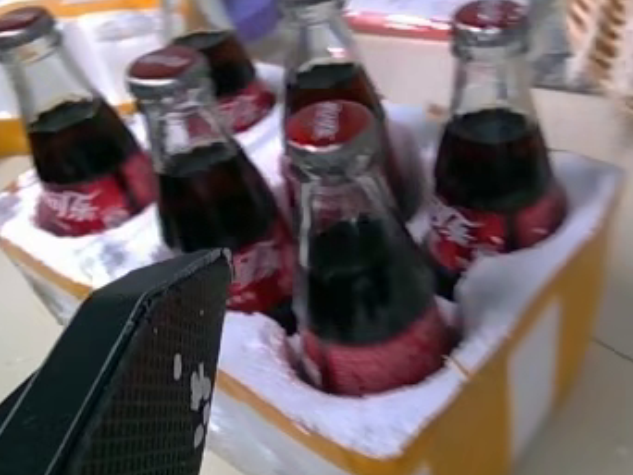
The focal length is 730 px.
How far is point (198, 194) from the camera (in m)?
0.259
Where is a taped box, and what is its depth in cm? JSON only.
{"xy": [395, 468], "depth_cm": 21.5}
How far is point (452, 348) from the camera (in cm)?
24.1
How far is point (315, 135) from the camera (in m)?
0.210
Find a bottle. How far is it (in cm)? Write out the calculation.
Position in the image: (95, 170)
Edges: (42, 8), (103, 230)
Apparent size = √((103 - 42)² + (230 - 8)²) = 230 px
Real size ≈ 9.8 cm
Distance = focal length × real size / apparent size = 730 × 9.8 / 230 = 31.1 cm
